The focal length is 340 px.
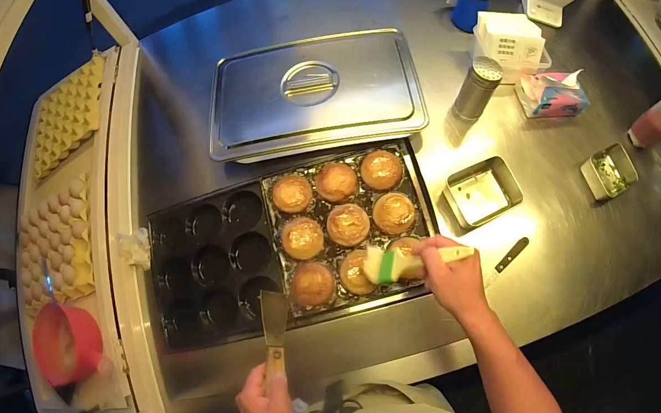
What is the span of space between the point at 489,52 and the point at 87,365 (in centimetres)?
99.0

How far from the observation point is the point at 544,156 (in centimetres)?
64.9

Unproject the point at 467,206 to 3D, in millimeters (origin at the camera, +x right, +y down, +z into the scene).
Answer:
(265, -4, 631)

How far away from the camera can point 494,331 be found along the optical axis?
1.193 ft

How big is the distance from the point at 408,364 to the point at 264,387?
38.0 centimetres

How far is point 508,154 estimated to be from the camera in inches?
27.06

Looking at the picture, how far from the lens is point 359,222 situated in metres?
0.599

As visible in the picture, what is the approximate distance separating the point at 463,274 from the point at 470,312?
4.9 cm

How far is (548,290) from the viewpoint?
0.572 m

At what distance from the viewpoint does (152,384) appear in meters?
0.577

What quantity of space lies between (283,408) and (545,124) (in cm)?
77.6

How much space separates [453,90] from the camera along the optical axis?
776 millimetres

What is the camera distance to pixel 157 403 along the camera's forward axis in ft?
1.857

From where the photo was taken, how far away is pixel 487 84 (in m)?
0.553

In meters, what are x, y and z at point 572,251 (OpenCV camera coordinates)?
(0.500, 0.079, 0.579)

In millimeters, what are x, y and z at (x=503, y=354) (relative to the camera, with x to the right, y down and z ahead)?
(210, 176, 350)
